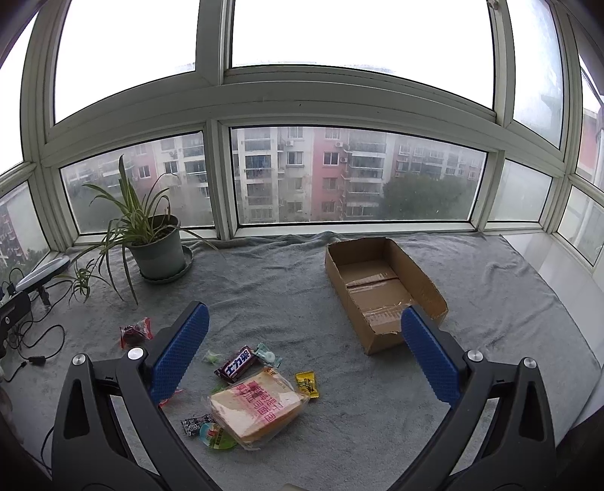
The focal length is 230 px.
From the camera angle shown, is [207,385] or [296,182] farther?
[296,182]

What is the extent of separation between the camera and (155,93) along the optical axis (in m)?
0.377

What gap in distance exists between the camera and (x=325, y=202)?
645mm

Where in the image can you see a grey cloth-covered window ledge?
(287, 302)

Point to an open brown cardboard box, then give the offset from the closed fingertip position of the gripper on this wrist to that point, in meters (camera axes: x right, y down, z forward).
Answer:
(381,291), offset (0.165, 0.072, 0.339)

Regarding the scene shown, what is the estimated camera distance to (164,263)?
0.448m

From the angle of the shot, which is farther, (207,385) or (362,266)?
(362,266)

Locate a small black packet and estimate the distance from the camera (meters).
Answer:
(196, 424), 0.221 meters

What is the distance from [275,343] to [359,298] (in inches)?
7.58

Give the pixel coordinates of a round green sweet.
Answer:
(217, 437)

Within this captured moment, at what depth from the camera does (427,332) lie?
0.272 feet

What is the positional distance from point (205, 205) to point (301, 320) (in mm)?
415

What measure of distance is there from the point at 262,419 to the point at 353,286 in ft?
1.075

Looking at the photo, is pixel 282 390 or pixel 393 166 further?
pixel 393 166

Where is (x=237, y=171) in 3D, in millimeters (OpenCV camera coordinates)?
(-172, -179, 572)

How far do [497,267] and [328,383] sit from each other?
23.93 inches

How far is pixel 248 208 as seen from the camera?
2.075 feet

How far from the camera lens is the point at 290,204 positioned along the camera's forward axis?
640 mm

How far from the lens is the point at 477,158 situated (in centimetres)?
59.5

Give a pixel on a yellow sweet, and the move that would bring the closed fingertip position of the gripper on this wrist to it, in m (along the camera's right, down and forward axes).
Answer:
(308, 384), offset (0.006, 0.175, 0.166)

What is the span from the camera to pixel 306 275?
0.516 metres

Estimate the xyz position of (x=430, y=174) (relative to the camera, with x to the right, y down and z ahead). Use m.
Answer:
(0.391, -0.202, 0.621)
